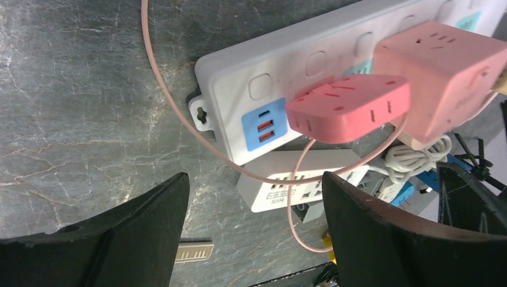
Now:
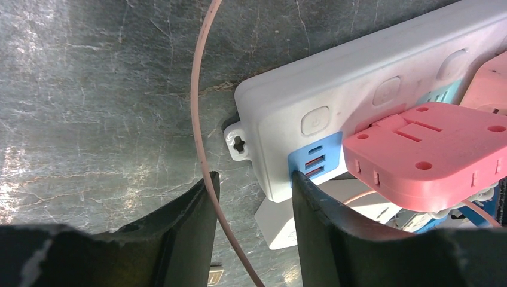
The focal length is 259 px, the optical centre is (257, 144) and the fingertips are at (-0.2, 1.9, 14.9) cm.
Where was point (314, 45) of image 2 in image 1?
[267, 27]
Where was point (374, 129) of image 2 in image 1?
[309, 95]
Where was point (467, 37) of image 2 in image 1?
[370, 22]
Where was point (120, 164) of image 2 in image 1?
[118, 132]
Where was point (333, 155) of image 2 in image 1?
[281, 120]
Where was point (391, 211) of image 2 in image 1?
[356, 177]
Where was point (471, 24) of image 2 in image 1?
[373, 12]
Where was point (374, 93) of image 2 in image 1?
[305, 65]
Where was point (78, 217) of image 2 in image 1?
[82, 185]
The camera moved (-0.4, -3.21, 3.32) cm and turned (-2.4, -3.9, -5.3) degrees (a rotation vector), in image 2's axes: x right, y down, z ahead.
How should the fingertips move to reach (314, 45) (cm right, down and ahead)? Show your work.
In image 1: (267, 27)
Lens distortion: small
With the camera's turn undone = (267, 27) rotated by (2.4, 3.9, 5.3) degrees = (297, 15)
Parallax in y = 15 - 45 = -30 px
Pixels from centre = 15 - 144 = -129 px
Depth = (focal length * move down - pixels from centre * move ahead) / parallax = (259 * (-3.21) - (-129) * 3.32) / (-30) = (-831.39 - (-428.28)) / (-30) = -403.11 / (-30) = 13.4 cm
Right of the camera = (x - centre x) * depth / focal length = (314 - 257) * 13.4 / 259 = 2.9 cm
Down from the camera = (y - centre y) * depth / focal length = (45 - 144) * 13.4 / 259 = -5.1 cm
Offset = (right, down, depth) - fingertips = (2.9, -5.1, 13.4) - (-0.2, 1.9, 14.9) = (3.1, -7.0, -1.5) cm
Between the fingers? no
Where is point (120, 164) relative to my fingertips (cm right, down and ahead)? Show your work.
In image 1: (118, 132)
Lens distortion: small
With the camera's turn undone = (118, 132) rotated by (2.4, 3.9, 5.3) degrees = (142, 110)
Parallax in y = 110 - 164 = -54 px
Pixels from centre = 110 - 144 = -34 px
Depth = (focal length * move down - pixels from centre * move ahead) / parallax = (259 * (-3.21) - (-34) * 3.32) / (-54) = (-831.39 - (-112.88)) / (-54) = -718.51 / (-54) = 13.3 cm
Right of the camera = (x - centre x) * depth / focal length = (120 - 257) * 13.3 / 259 = -7.0 cm
Down from the camera = (y - centre y) * depth / focal length = (164 - 144) * 13.3 / 259 = 1.0 cm
Offset = (right, down, depth) - fingertips = (-7.0, 1.0, 13.3) - (-0.2, 1.9, 14.9) = (-6.8, -0.9, -1.6) cm
Between the fingers? no
